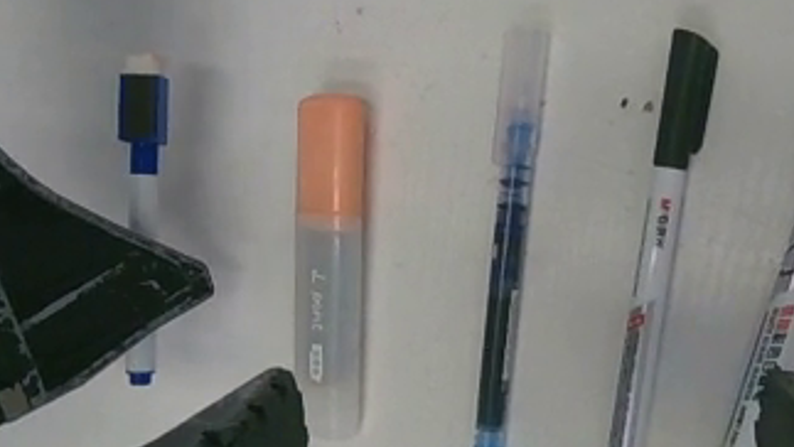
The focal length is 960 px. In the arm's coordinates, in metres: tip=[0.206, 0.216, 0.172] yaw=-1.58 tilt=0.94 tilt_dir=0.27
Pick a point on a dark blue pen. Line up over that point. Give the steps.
Dark blue pen: pixel (524, 65)
Going straight down, the gripper lands at: (712, 342)
Gap right in the image: about -0.061 m
Gap up in the image: about 0.089 m
Image right, in the arm's axes = (cos(yaw), sin(yaw)) = (cos(-1.58), sin(-1.58)) = (-0.009, -1.000)
Image up, in the arm's axes = (-sin(yaw), cos(yaw)) = (1.000, -0.009)
Move = gap right * image right + gap up * image up = -0.061 * (-0.009, -1.000) + 0.089 * (1.000, -0.009) = (0.090, 0.060) m
Target = tip + move = (0.206, 0.216) + (0.090, 0.060) = (0.296, 0.276) m
Length of the move = sqrt(0.090^2 + 0.060^2) = 0.108 m
Already lined up (within 0.02 m)? 0.108 >= 0.02, so no
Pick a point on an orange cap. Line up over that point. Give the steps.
Orange cap: pixel (333, 121)
Going straight down, the gripper lands at: (712, 342)
Gap right in the image: about -0.123 m
Gap up in the image: about 0.073 m
Image right, in the arm's axes = (cos(yaw), sin(yaw)) = (cos(-1.58), sin(-1.58)) = (-0.009, -1.000)
Image up, in the arm's axes = (-sin(yaw), cos(yaw)) = (1.000, -0.009)
Move = gap right * image right + gap up * image up = -0.123 * (-0.009, -1.000) + 0.073 * (1.000, -0.009) = (0.074, 0.122) m
Target = tip + move = (0.206, 0.216) + (0.074, 0.122) = (0.280, 0.338) m
Length of the move = sqrt(0.074^2 + 0.122^2) = 0.143 m
Already lined up (within 0.02 m)? 0.143 >= 0.02, so no
